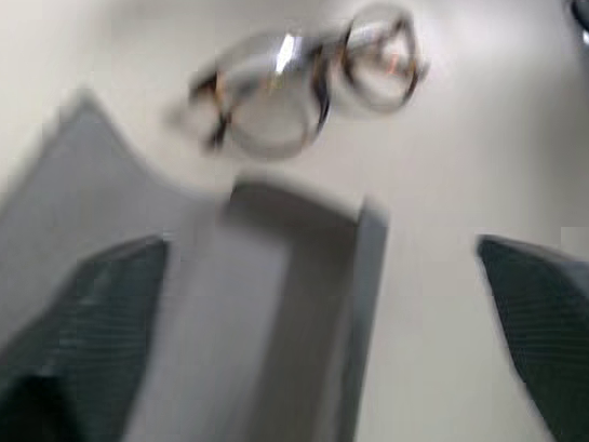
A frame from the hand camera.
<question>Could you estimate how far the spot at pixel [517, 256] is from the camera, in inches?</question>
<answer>3.4 inches</answer>
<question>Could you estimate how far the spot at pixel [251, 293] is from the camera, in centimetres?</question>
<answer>15.4 centimetres</answer>
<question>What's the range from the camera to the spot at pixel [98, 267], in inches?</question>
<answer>2.9 inches</answer>
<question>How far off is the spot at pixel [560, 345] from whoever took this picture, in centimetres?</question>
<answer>7.1 centimetres</answer>
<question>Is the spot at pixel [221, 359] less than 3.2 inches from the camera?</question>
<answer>no</answer>
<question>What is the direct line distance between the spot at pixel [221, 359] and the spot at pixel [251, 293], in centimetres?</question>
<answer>2.5 centimetres</answer>
